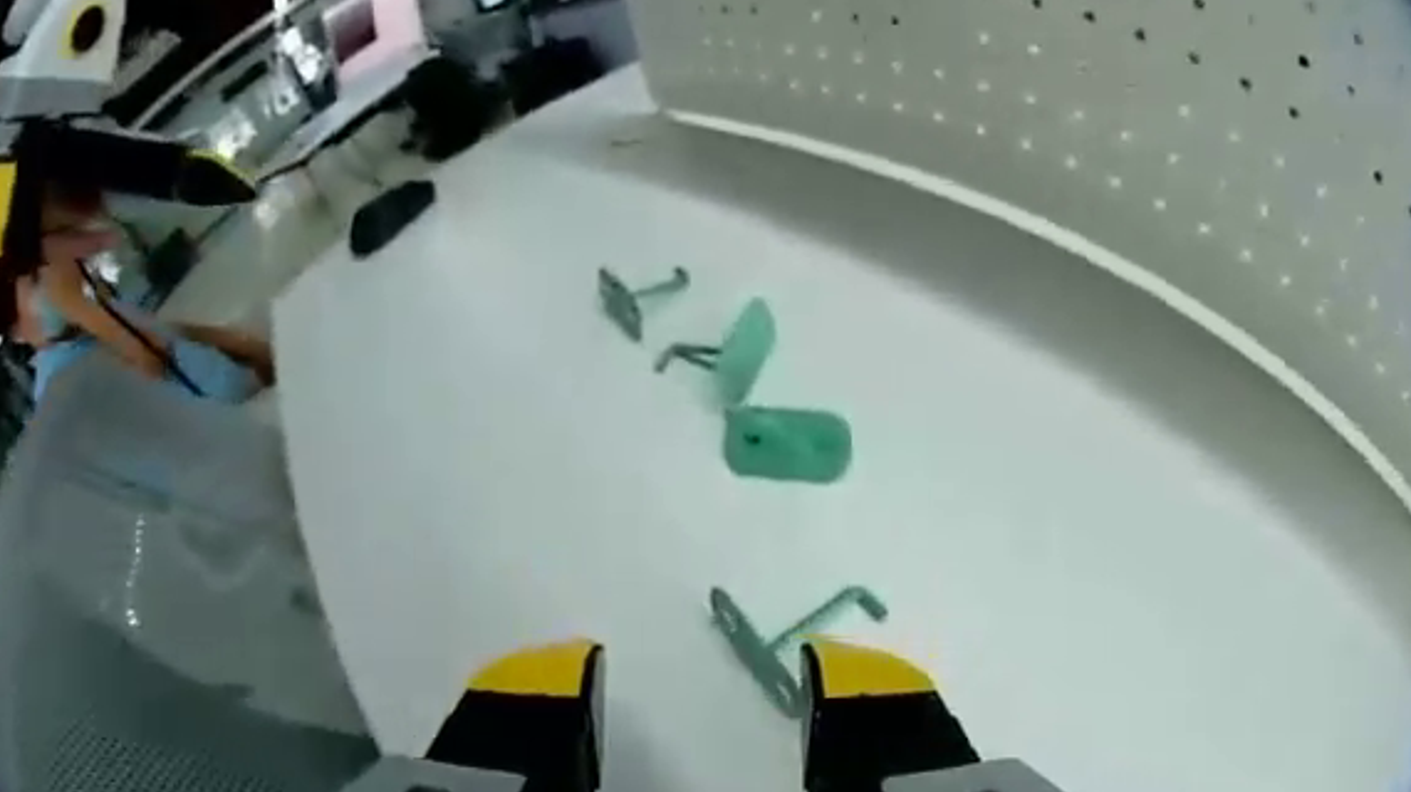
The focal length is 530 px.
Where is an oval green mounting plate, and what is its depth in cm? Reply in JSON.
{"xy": [776, 444], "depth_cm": 17.7}
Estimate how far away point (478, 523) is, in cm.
19.2
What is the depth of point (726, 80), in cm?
33.1
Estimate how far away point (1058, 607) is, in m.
0.13
